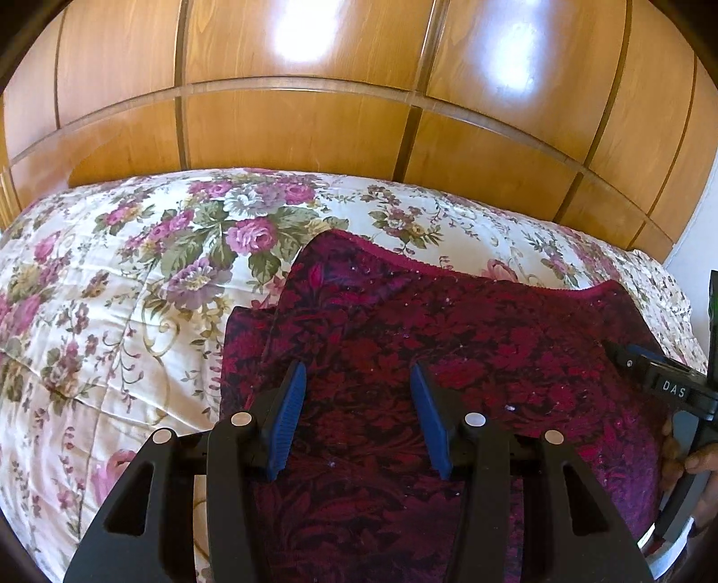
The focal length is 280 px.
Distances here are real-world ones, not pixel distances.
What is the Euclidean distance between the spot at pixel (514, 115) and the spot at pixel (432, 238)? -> Approximately 31.7 centimetres.
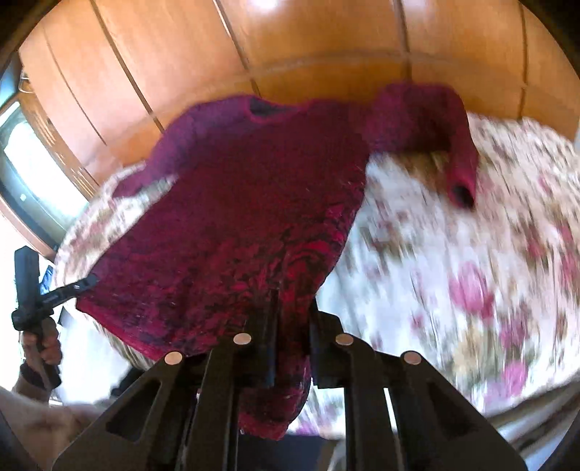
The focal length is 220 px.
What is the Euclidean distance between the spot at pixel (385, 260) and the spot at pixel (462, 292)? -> Approximately 9.6 centimetres.
